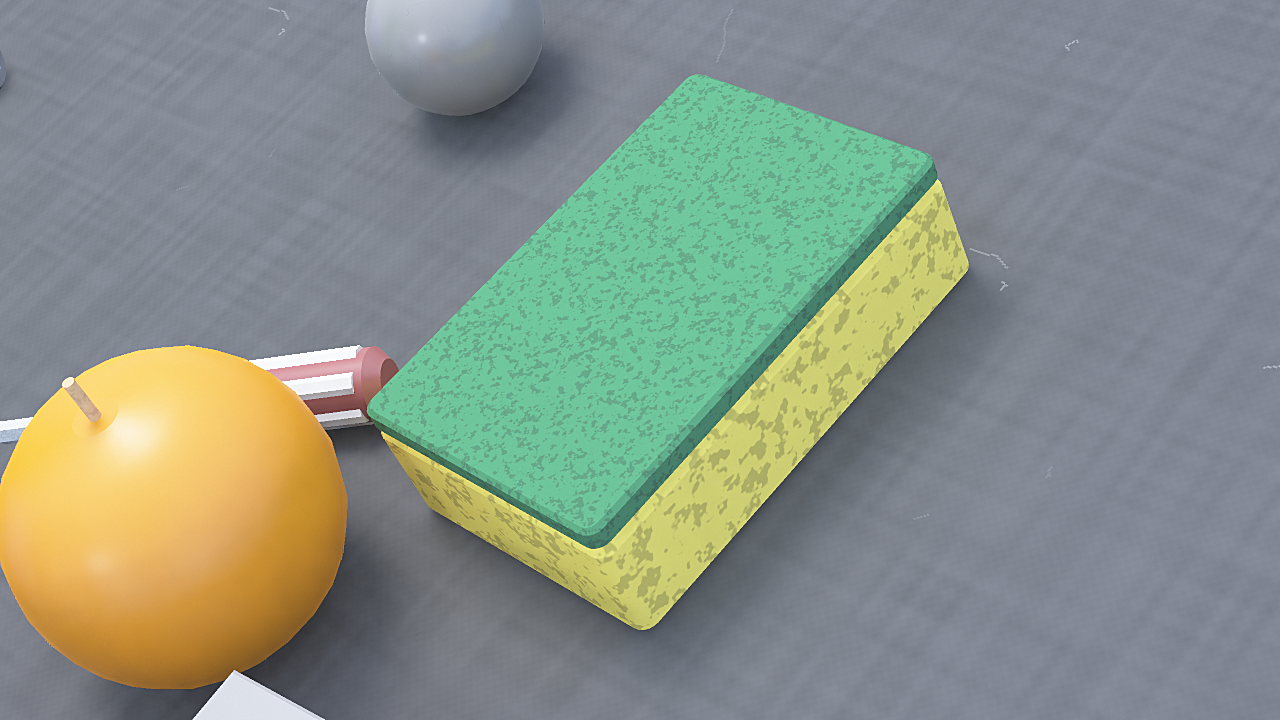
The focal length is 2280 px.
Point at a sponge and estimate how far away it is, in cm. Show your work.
Pixel: (673, 342)
Edges: (487, 541), (852, 127)
Size in the image = sqrt((852 - 487)^2 + (541 - 127)^2) = 552 px
True size: about 11.0 cm
Depth = focal length * true size / size in the image = 2280 * 11.0 / 552 = 45.4 cm
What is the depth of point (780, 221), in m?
0.444
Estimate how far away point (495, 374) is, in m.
0.443
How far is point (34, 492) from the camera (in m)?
0.426
